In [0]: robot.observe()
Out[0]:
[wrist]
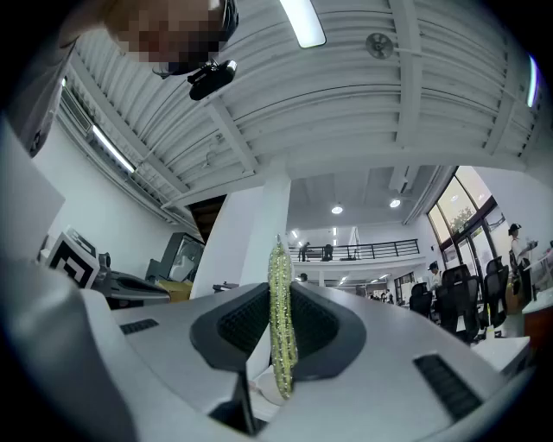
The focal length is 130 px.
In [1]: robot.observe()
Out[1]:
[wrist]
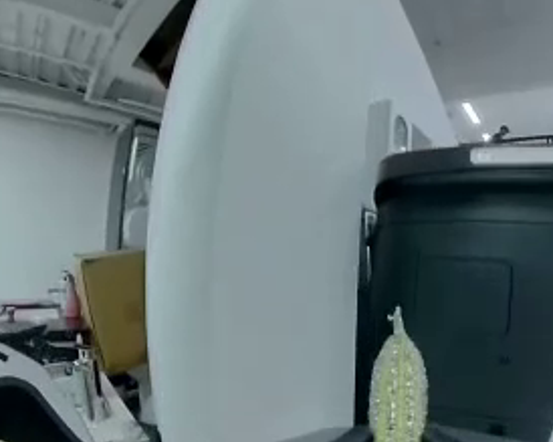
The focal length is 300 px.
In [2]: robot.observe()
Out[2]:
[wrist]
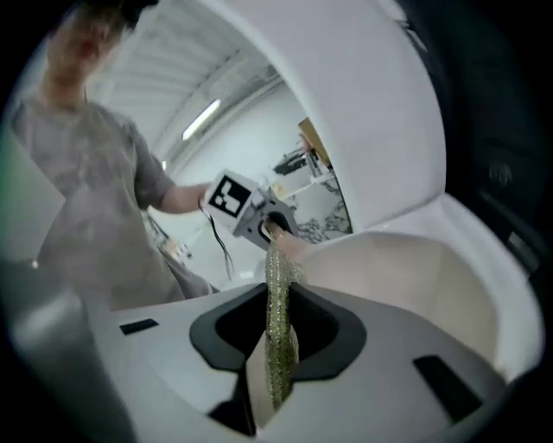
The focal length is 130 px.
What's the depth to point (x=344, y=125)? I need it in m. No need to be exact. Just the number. 0.2
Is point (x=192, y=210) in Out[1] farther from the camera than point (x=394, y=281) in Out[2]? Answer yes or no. Yes
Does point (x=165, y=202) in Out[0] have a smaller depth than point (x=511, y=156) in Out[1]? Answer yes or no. No
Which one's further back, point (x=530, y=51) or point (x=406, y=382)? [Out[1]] point (x=530, y=51)
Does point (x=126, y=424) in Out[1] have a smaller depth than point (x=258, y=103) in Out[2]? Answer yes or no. Yes
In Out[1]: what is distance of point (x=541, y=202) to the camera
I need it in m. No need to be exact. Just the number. 0.3
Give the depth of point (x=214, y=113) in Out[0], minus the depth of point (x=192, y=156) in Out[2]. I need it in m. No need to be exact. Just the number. -1.8
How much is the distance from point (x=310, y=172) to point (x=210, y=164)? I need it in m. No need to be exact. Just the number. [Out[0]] 1.5
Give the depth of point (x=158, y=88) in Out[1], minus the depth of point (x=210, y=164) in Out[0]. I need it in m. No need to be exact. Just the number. 1.2
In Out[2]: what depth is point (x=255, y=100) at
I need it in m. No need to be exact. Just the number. 2.4
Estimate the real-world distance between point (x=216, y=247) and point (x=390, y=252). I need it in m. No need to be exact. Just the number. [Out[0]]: 6.6
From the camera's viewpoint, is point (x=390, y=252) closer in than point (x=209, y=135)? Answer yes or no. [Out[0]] No
